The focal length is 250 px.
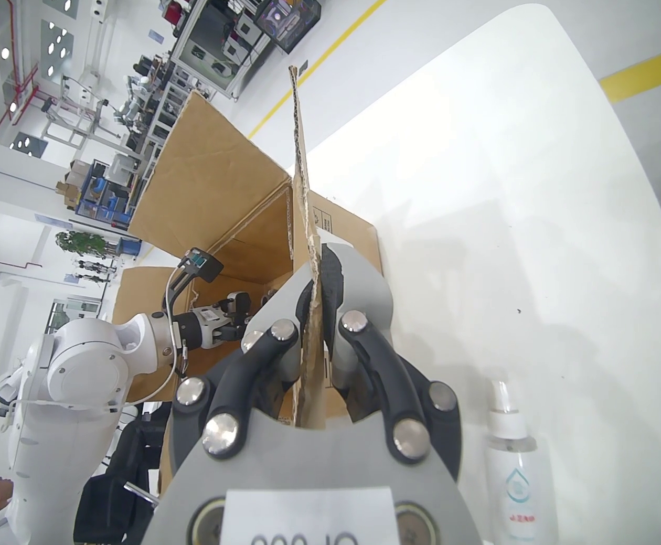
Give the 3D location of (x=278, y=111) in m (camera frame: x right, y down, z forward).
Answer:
(-0.488, -1.463, 2.208)

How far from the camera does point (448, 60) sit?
343 millimetres

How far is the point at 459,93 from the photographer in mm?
323

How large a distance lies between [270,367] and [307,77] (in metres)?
2.517

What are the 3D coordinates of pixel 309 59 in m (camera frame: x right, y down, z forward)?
(-0.187, -1.828, 2.034)

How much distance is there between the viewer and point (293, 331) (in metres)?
0.089

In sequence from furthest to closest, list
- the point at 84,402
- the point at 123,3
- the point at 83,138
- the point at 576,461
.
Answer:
1. the point at 83,138
2. the point at 123,3
3. the point at 84,402
4. the point at 576,461

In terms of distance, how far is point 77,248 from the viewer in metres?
4.969

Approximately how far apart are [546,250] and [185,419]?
0.297 metres

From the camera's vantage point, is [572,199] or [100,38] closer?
[572,199]

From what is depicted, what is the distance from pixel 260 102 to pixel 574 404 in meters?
3.245

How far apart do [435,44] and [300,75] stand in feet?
4.455

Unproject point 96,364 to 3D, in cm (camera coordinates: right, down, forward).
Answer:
(-26.2, 10.4, 26.1)

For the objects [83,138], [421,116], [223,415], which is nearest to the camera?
[223,415]

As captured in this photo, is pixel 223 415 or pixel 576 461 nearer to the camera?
pixel 223 415

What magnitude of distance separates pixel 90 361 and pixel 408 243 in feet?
1.299

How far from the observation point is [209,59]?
277.5 cm

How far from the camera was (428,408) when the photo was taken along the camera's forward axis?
72mm

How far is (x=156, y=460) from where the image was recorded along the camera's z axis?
1.499 m

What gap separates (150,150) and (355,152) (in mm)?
5280

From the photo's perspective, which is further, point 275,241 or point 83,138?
point 83,138

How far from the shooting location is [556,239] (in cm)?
22.7

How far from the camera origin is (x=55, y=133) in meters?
4.204
